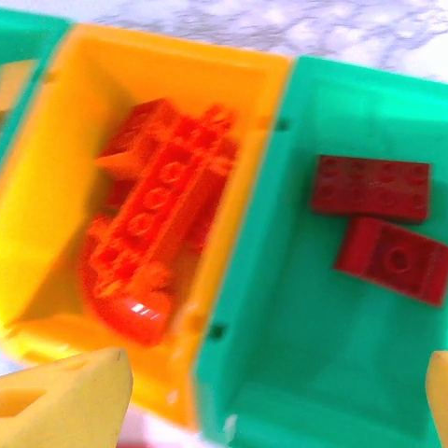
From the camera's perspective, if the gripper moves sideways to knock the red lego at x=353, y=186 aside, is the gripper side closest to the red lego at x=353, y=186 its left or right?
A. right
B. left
A
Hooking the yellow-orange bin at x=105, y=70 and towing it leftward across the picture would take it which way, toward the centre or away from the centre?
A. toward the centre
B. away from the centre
B
